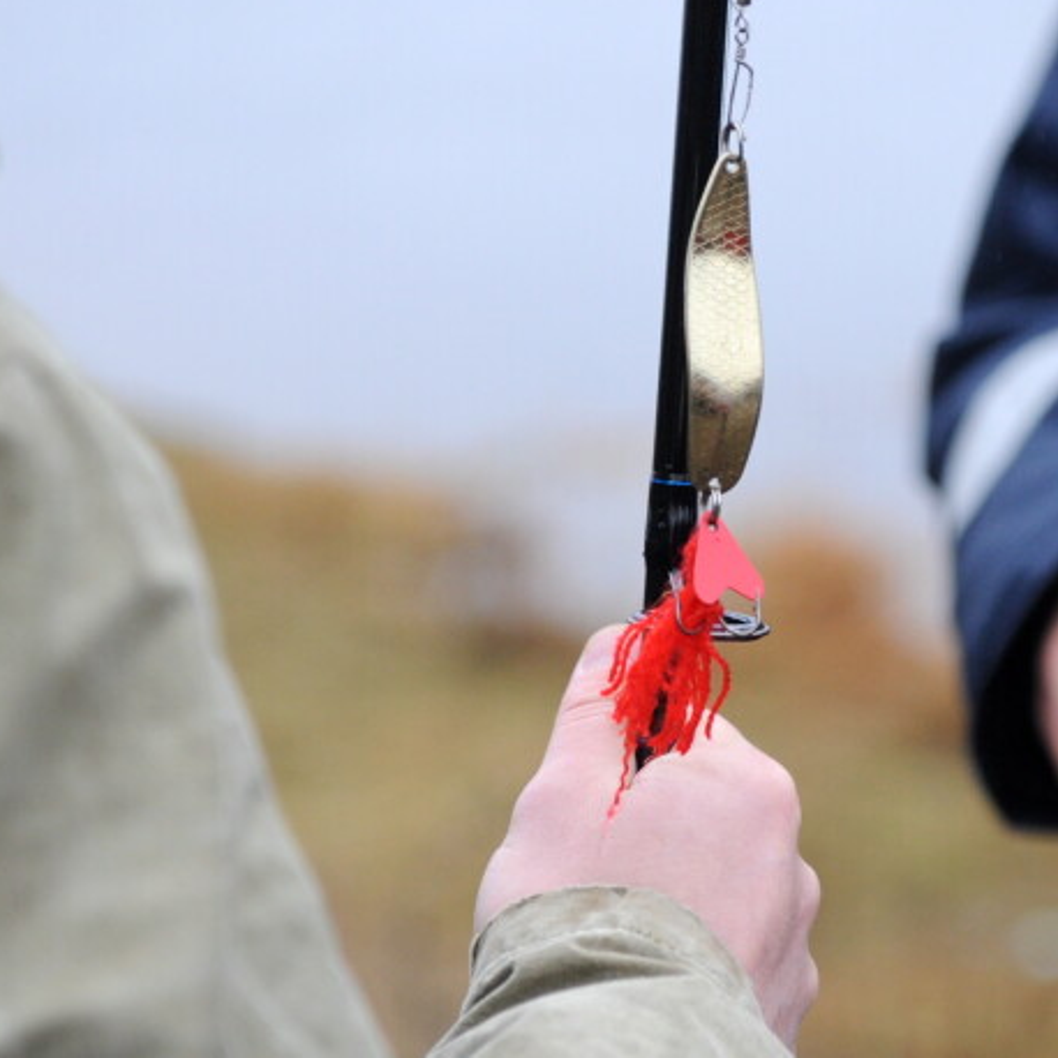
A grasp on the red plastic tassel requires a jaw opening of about 1.0 inches.
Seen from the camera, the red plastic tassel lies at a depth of 27.1 inches.
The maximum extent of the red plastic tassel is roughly 2.7 inches.
